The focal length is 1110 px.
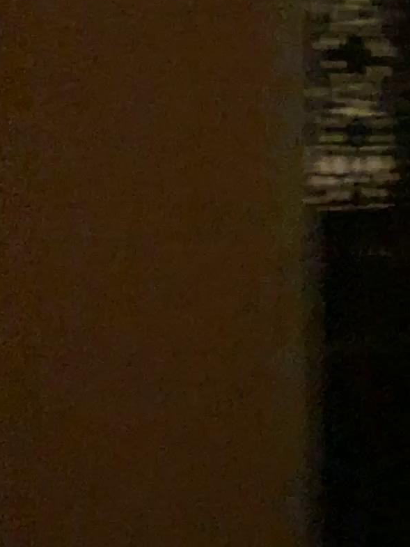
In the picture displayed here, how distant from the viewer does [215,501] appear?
1797 mm

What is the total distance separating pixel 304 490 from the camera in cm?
199

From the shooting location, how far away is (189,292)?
67.5 inches

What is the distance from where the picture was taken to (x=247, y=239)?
5.96ft

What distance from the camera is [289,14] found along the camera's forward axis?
1876 millimetres

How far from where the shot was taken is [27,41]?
1432mm

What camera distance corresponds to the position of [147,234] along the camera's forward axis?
163 centimetres

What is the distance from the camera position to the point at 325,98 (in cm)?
201

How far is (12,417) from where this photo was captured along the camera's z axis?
1.45 metres
